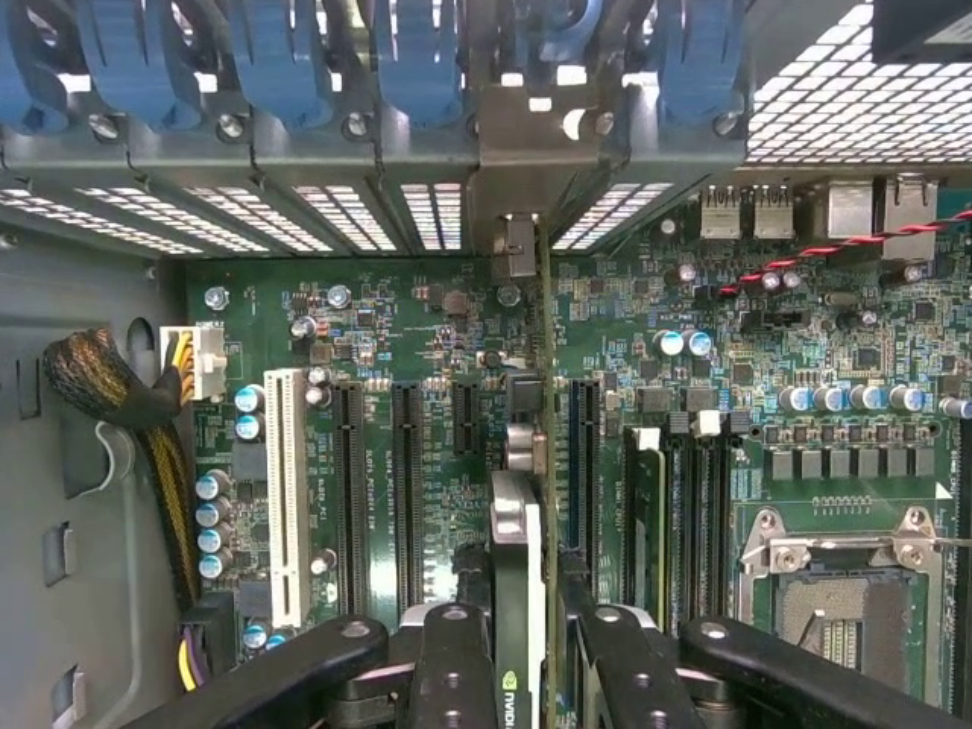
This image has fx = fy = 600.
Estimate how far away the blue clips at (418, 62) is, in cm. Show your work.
True size ≈ 1.2 cm
Endpoints: (377, 66), (457, 60)
Size in pixels = √((457 − 377)² + (66 − 60)²) = 80 px
Distance = focal length × true size / size in pixels = 600 × 1.2 / 80 = 9.0 cm
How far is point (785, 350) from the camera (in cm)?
21.3
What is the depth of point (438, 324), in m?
0.209
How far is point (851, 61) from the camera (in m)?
0.109
